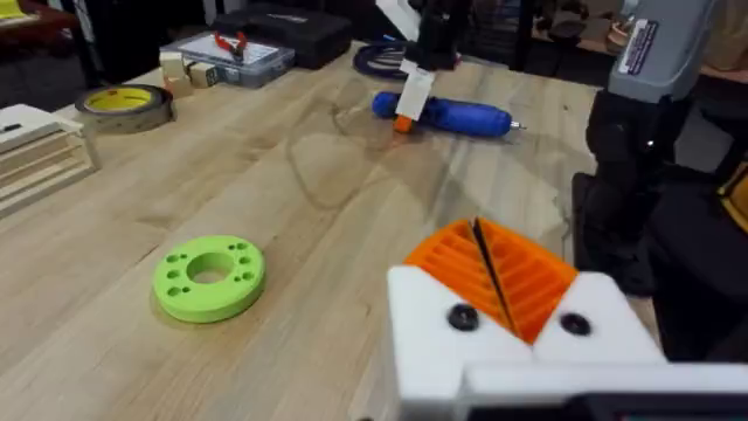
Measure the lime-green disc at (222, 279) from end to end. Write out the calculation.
Real size ≈ 8.6 cm
Edges: (153, 279), (263, 279)
Size in pixels = 263 - 153 = 110 px
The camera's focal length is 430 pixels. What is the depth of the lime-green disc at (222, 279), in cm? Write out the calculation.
Depth = focal length * real size / size in pixels = 430 * 8.6 / 110 = 33.6 cm
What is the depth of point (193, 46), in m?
0.746
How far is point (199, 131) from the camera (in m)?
0.580
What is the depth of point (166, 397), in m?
0.287
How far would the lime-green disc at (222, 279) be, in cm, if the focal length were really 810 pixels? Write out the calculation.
Depth = focal length * real size / size in pixels = 810 * 8.6 / 110 = 63.3 cm
